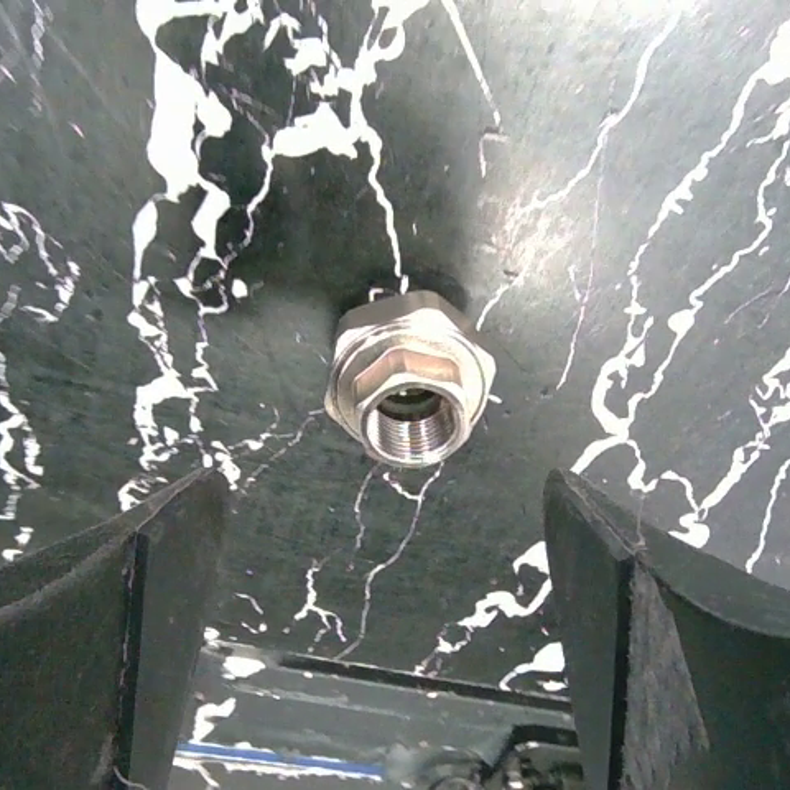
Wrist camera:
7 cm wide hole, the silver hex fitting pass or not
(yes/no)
yes
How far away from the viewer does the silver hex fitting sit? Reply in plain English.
The camera is 15.8 cm from the silver hex fitting.
